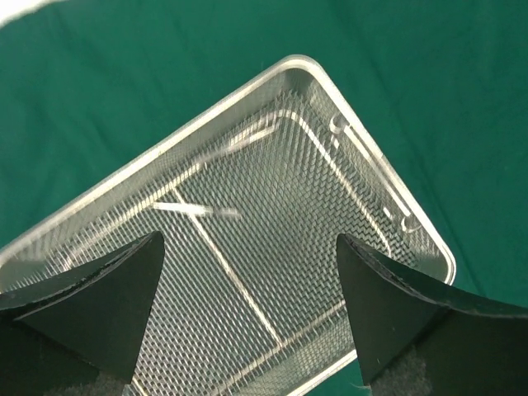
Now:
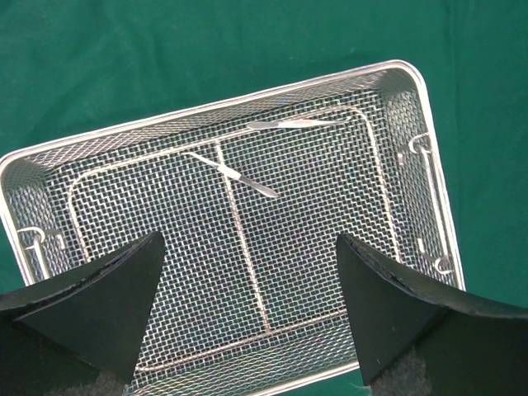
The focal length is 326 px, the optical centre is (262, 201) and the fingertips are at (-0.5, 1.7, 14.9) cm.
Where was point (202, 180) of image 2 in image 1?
[172, 227]
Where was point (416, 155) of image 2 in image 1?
[341, 132]
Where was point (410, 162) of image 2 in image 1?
[342, 140]
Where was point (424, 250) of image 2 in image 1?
[392, 216]
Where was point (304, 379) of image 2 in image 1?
[313, 379]
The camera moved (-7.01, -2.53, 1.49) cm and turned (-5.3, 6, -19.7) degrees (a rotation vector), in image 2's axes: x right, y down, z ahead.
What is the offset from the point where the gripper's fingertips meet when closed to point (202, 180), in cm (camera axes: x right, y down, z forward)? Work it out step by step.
Match in image 1: (172, 227)
Lens distortion: small
With the camera's turn undone = (172, 227) rotated by (5.3, -6, 19.7) degrees = (136, 159)
Shift in x = 136 − 202 = -66 px
Pixels from centre = 136 − 262 = -126 px
Depth = (focal length × move right − pixels from centre × move ahead) / shift = (326 × (-7.01) − (-126) × 1.49) / (-66) = (-2285.26 − (-187.74)) / (-66) = -2097.52 / (-66) = 31.8 cm
Right of the camera = (x − centre x) × depth / focal length = (202 − 262) × 31.8 / 326 = -5.9 cm
Down from the camera = (y − centre y) × depth / focal length = (180 − 201) × 31.8 / 326 = -2.0 cm
Offset = (right, down, depth) − fingertips = (-5.9, -2.0, 31.8) − (-0.5, 1.7, 14.9) = (-5.4, -3.7, 16.9) cm
Would closing now pinch that exact spot? no
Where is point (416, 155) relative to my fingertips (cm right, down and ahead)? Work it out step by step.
Match in image 1: (341, 132)
Lens distortion: small
With the camera's turn undone = (341, 132) rotated by (5.3, -6, 19.7) degrees = (331, 127)
Shift in x = 331 − 416 = -85 px
Pixels from centre = 331 − 262 = 69 px
Depth = (focal length × move right − pixels from centre × move ahead) / shift = (326 × (-7.01) − 69 × 1.49) / (-85) = (-2285.26 − 102.81) / (-85) = -2388.07 / (-85) = 28.1 cm
Right of the camera = (x − centre x) × depth / focal length = (416 − 262) × 28.1 / 326 = 13.3 cm
Down from the camera = (y − centre y) × depth / focal length = (155 − 201) × 28.1 / 326 = -4.0 cm
Offset = (right, down, depth) − fingertips = (13.3, -4.0, 28.1) − (-0.5, 1.7, 14.9) = (13.8, -5.7, 13.2) cm
Would closing now pinch that exact spot? no
